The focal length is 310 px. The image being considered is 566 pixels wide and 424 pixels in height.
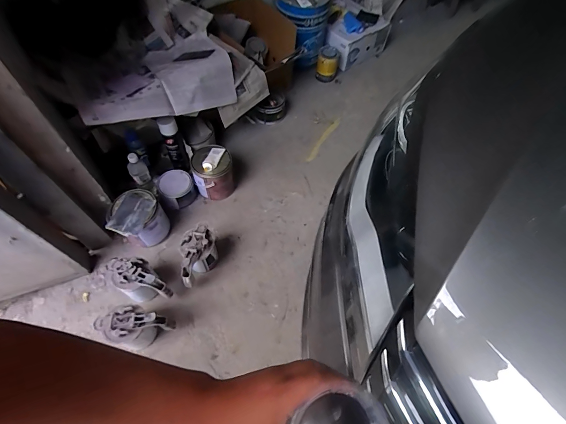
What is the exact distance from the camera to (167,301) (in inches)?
41.95

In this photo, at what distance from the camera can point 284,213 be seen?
4.293 ft

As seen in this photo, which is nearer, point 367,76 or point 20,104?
point 20,104

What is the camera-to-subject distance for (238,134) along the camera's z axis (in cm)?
152.1

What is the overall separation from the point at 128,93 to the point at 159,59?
33.1 cm

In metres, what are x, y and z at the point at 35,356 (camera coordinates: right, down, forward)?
(-0.221, 0.129, 0.277)

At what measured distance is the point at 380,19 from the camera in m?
1.775

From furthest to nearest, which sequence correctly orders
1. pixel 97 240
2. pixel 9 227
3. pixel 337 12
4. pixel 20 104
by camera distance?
pixel 337 12 → pixel 97 240 → pixel 9 227 → pixel 20 104

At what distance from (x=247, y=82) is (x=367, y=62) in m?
0.968

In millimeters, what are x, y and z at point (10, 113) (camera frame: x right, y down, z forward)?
(-641, -233, 731)

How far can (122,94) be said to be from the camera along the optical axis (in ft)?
3.288

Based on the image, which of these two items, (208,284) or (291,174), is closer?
(208,284)

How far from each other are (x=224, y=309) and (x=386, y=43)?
1828mm

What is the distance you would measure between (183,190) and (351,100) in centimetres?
113.7

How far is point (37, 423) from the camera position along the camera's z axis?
27.2 cm

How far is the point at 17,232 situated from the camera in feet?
2.747

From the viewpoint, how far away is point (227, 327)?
1.055 metres

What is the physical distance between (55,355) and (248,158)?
1.232 meters

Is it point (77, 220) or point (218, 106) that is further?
point (218, 106)

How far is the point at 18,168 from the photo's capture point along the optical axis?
79.0cm

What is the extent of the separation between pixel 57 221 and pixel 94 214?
0.126m

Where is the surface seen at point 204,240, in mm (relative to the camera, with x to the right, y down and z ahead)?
(-262, 94, 1037)

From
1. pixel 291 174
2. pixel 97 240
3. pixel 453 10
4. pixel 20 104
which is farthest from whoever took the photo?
pixel 453 10
